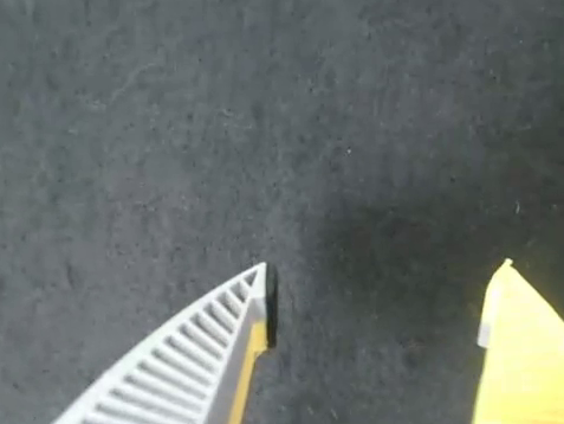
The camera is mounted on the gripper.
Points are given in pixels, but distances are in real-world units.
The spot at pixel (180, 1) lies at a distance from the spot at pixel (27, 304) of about 9 cm.
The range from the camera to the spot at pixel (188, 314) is 11 cm.
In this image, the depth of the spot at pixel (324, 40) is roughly 14 cm.
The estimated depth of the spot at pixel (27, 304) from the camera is 16 cm.
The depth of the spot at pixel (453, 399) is 15 cm.
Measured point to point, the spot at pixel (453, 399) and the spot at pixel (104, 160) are 12 cm apart.
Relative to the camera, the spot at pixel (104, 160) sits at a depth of 15 cm.
